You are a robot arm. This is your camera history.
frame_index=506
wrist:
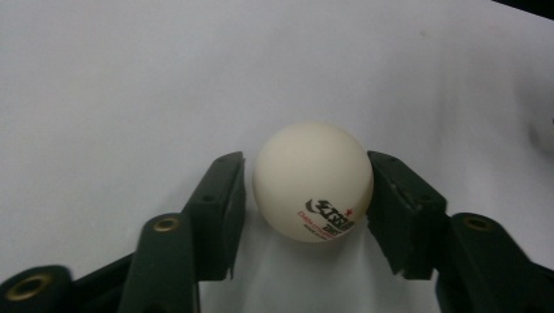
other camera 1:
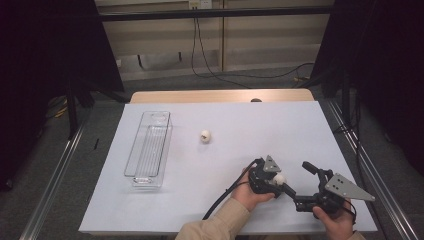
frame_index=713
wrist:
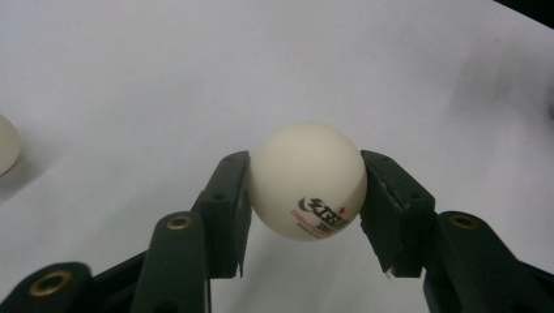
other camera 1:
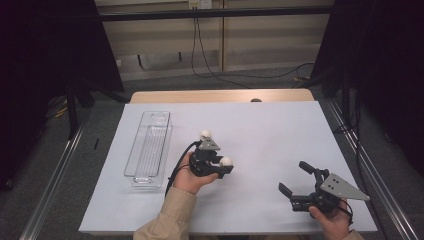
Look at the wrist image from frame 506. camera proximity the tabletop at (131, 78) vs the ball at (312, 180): The ball.
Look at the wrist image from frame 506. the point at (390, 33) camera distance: 19cm.
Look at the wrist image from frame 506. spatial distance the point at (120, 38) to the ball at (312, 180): 15cm.
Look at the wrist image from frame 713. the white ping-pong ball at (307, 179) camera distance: 7cm.
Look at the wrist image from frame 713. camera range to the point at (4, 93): 17cm.
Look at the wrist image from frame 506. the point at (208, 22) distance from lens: 17cm.
